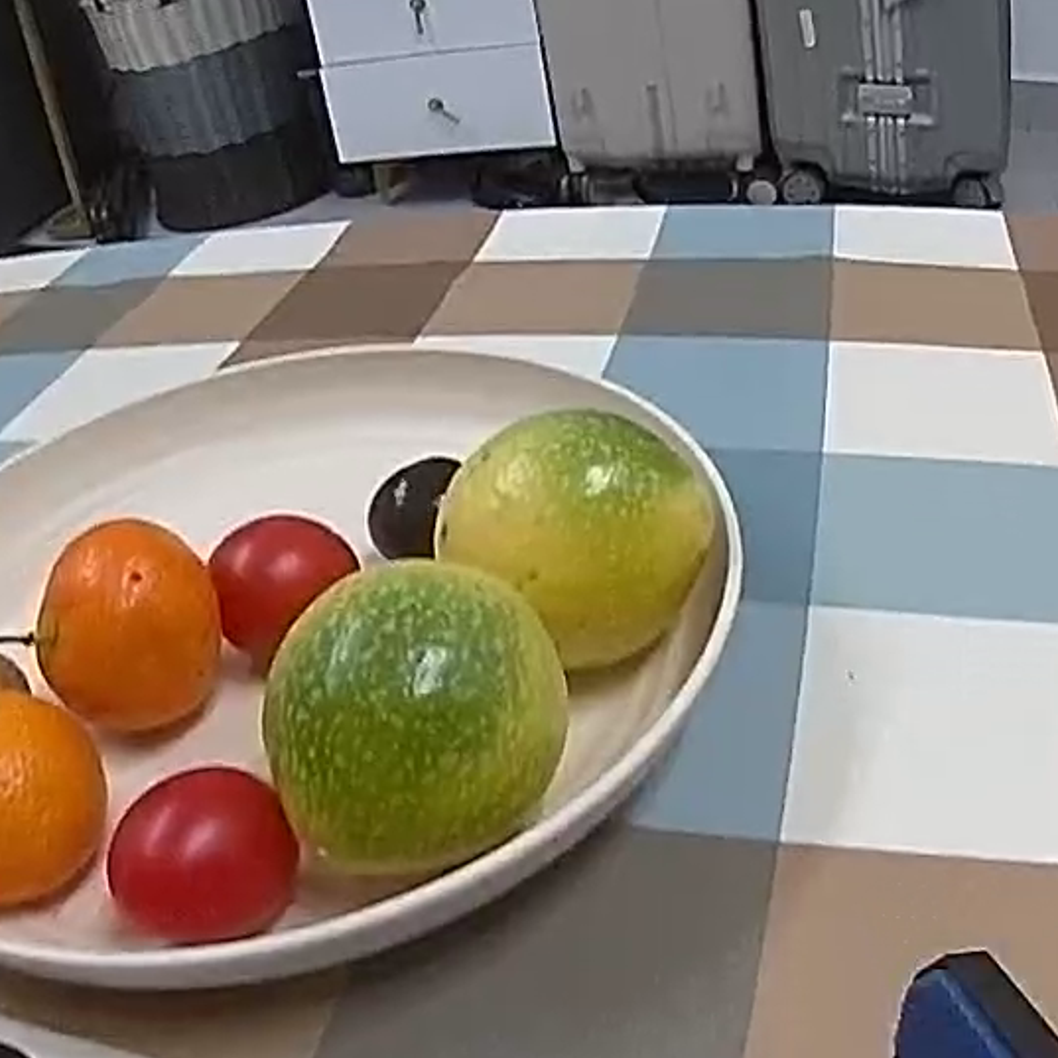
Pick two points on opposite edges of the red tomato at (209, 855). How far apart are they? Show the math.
Physical span ≈ 3.3 cm
Edges: (109, 855), (298, 855)
Span in the image = 298 - 109 = 189 px
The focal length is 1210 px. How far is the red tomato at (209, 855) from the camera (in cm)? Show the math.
Depth = focal length × physical span / span in the image = 1210 × 3.3 / 189 = 21.1 cm
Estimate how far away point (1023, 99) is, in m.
2.261
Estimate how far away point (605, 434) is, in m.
0.238
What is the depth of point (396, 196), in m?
2.487
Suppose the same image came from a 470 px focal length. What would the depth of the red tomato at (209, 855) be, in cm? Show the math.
Depth = focal length × physical span / span in the image = 470 × 3.3 / 189 = 8.2 cm
